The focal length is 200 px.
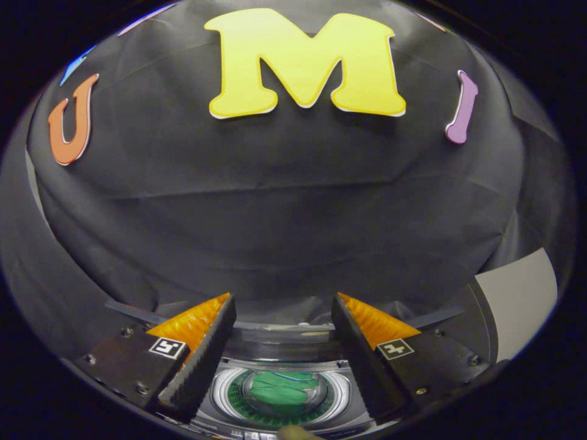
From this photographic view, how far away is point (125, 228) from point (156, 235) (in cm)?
12.2

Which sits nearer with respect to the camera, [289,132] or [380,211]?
[289,132]

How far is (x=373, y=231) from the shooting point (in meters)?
0.504

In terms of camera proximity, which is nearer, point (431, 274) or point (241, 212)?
point (241, 212)

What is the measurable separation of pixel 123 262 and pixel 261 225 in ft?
1.973

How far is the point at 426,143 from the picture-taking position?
1.156ft

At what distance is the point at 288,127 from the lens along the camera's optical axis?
0.317 m

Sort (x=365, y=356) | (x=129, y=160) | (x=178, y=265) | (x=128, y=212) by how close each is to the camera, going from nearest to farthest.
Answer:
(x=365, y=356) < (x=129, y=160) < (x=128, y=212) < (x=178, y=265)

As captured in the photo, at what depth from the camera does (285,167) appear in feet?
1.219

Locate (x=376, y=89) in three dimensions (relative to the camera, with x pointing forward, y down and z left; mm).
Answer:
(257, -276, -156)

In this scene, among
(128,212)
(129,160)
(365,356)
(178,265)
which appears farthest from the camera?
(178,265)

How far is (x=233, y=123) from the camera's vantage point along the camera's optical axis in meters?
0.300

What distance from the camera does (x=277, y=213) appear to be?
439mm

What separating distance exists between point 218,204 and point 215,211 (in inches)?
0.95

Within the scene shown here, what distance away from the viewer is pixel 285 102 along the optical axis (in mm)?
281

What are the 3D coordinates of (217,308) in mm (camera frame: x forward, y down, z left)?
(121, 74, 54)

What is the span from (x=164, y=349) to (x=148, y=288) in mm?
806

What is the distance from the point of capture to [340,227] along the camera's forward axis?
483 millimetres

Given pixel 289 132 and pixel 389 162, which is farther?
pixel 389 162

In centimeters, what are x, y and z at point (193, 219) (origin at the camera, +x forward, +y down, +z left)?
(42.9, -0.3, 23.8)

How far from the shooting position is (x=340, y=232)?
0.493 meters

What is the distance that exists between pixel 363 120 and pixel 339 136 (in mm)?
65

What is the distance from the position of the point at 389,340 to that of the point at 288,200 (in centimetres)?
37.1
